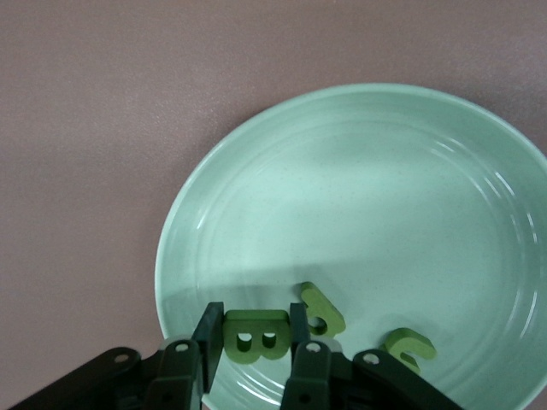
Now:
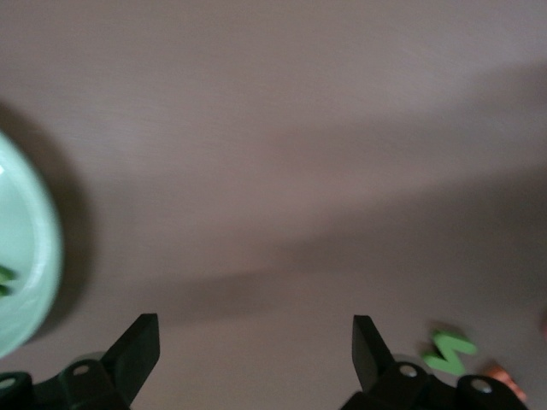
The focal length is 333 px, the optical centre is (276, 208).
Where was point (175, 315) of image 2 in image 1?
out of view
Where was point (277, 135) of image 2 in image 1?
out of view
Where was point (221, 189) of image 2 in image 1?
out of view
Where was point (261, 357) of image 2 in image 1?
out of view
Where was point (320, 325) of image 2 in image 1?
out of view
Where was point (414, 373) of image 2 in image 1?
on the gripper
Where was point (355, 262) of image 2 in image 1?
out of view
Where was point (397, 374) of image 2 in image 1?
on the gripper
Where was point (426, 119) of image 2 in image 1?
out of view
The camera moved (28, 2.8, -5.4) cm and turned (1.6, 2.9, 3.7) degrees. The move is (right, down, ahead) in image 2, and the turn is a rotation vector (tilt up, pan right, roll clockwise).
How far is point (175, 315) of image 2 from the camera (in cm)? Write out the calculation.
Match in image 1: out of view, so can't triangulate
Depth by eye ≈ 25.5 cm
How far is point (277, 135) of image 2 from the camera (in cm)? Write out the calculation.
Match in image 1: out of view, so can't triangulate
Depth by eye ≈ 22.7 cm
